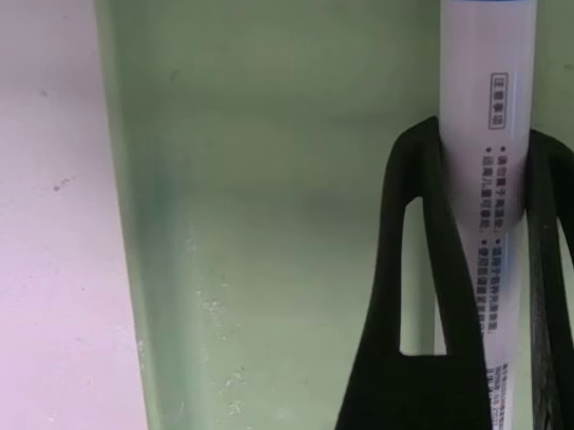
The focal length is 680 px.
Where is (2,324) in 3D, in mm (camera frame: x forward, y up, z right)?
(179, -25, -65)

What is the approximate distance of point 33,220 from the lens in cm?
16.4

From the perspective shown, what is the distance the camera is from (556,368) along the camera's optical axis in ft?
0.313

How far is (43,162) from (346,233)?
0.217ft

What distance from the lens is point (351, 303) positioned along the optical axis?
0.492 feet

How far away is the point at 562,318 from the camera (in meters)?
0.103

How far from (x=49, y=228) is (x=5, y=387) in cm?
4.9

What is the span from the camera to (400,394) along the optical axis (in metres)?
0.097

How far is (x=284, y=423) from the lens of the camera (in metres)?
0.169

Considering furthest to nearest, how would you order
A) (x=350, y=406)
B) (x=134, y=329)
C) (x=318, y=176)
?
1. (x=134, y=329)
2. (x=318, y=176)
3. (x=350, y=406)

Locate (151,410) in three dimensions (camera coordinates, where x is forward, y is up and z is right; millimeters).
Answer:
(179, -47, -31)

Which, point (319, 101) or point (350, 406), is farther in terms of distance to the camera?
point (319, 101)

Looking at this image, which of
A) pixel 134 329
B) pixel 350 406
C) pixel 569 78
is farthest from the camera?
pixel 134 329

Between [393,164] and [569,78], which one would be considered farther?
[393,164]

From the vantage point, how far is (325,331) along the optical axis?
155 mm

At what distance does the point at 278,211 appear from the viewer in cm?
14.5

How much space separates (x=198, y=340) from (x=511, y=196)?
3.08 inches

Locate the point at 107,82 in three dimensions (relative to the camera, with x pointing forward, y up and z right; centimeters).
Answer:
(14.4, 2.7, -3.5)

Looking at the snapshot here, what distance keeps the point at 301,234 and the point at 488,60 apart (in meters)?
0.053

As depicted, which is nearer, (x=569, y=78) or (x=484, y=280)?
(x=569, y=78)

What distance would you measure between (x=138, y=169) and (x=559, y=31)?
8.9 cm

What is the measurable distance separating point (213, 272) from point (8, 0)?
0.221 feet

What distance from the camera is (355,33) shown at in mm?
125
